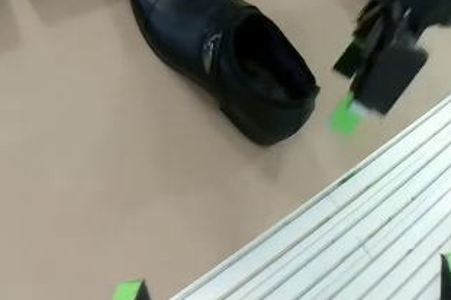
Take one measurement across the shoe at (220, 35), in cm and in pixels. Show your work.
Real span ≈ 10.1 cm
Edge pixels: (185, 75), (249, 4)
Span in the image = √((249 − 185)² + (75 − 4)²) = 96 px
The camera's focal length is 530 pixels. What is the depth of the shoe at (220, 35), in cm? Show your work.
Depth = focal length × real span / span in the image = 530 × 10.1 / 96 = 55.8 cm
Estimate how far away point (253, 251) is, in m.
0.678
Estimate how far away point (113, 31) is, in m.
0.551
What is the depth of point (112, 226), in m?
0.482
